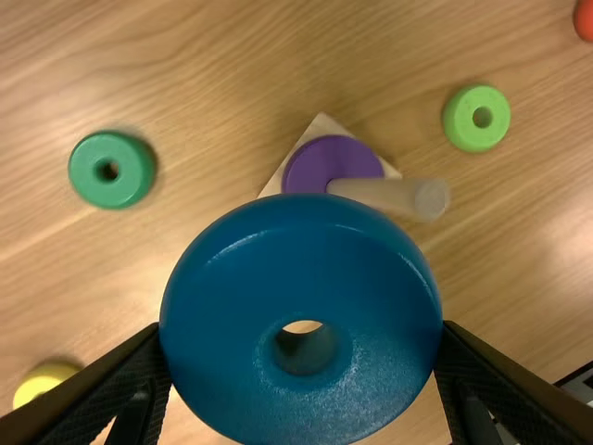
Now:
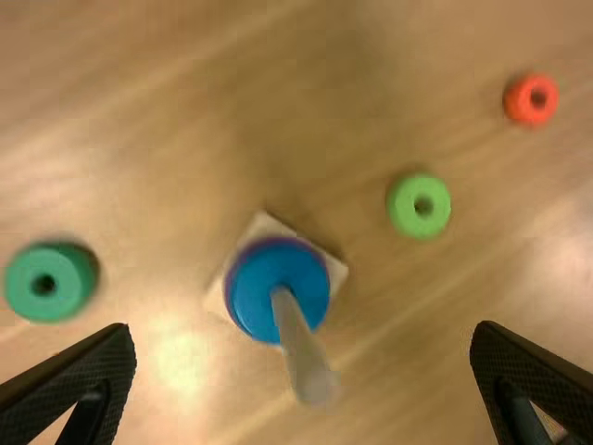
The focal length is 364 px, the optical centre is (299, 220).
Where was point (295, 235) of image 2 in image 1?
[352, 136]
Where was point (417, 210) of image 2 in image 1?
[475, 122]
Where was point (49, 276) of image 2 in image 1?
[113, 163]
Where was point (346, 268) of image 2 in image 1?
[399, 175]
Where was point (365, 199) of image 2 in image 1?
[421, 110]
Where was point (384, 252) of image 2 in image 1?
[436, 166]
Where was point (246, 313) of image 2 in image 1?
hidden
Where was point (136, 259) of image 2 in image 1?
[193, 155]
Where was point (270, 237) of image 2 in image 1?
[328, 135]
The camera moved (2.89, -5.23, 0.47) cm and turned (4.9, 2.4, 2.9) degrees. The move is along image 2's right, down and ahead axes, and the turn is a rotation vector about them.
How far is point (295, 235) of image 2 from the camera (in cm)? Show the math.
In image 1: (352, 136)
Lens distortion: small
With the camera's turn undone = (352, 136) rotated by (-4.9, -2.4, -2.9) degrees = (332, 166)
Parallax in y = 166 - 235 = -69 px
Pixels from centre = 166 - 220 = -54 px
Depth = (focal length * move down - pixels from centre * move ahead) / parallax = (364 * (-5.23) - (-54) * 0.47) / (-69) = (-1903.72 - (-25.38)) / (-69) = -1878.34 / (-69) = 27.2 cm
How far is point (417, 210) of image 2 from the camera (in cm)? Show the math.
In image 1: (475, 122)
Lens distortion: small
With the camera's turn undone = (475, 122) rotated by (-4.9, -2.4, -2.9) degrees = (449, 148)
Parallax in y = 148 - 210 = -62 px
Pixels from centre = 148 - 220 = -72 px
Depth = (focal length * move down - pixels from centre * move ahead) / parallax = (364 * (-5.23) - (-72) * 0.47) / (-62) = (-1903.72 - (-33.84)) / (-62) = -1869.88 / (-62) = 30.2 cm
